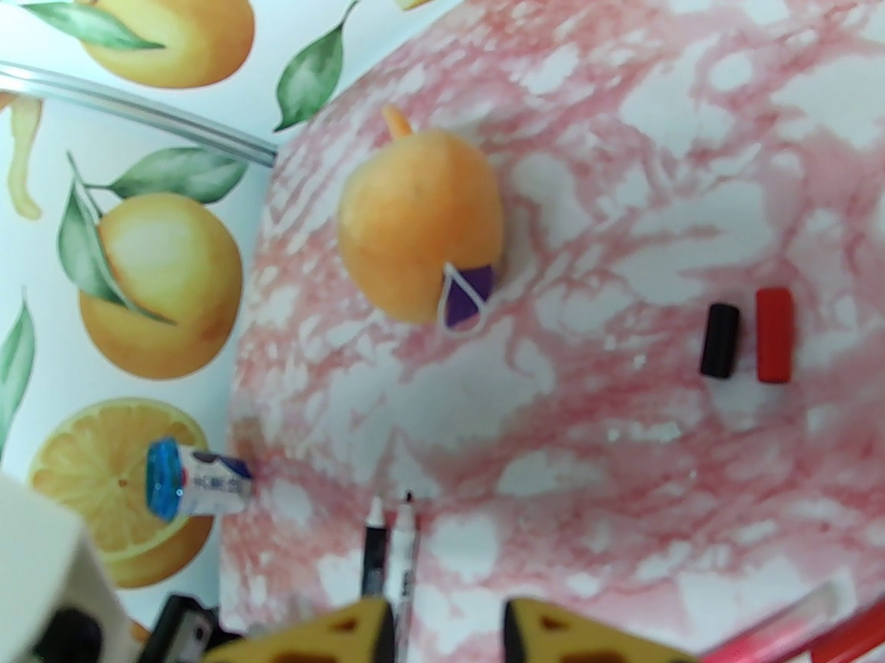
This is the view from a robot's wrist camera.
Is the black cap near 719,341 too far for the gripper's fingertips, given they can travel 7 centimeters at most? Return JSON.
Answer:
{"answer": true}
Does the gripper overshoot the red cap near 774,335 with its fingertips when it advances 20 centimeters in its pointing direction? Return JSON.
Answer:
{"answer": true}
Tell me: which way should the gripper move sideways to line up with the red cap near 774,335, left or right? Return JSON.
Answer:
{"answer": "right"}
What's the vertical direction in the image for the gripper to retreat from the red cap near 774,335? Return JSON.
Answer:
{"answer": "down"}
